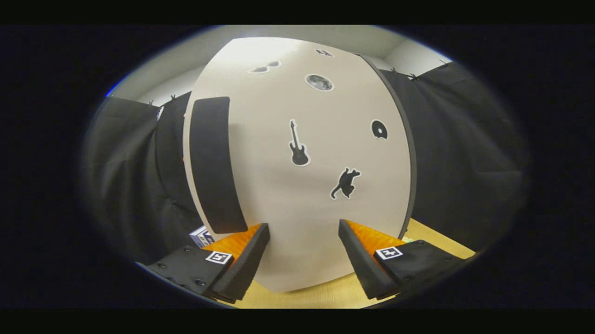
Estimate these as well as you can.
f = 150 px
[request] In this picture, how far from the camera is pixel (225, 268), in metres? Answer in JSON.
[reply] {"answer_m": 0.061}
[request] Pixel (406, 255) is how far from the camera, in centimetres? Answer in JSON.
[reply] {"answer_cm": 6.1}
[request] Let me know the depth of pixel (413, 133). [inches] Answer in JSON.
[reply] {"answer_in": 29.9}
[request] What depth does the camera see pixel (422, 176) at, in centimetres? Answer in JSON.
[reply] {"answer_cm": 77.8}
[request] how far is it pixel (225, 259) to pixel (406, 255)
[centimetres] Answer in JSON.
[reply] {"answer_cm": 10.9}
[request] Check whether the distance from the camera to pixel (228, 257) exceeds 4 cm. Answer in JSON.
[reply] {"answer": true}
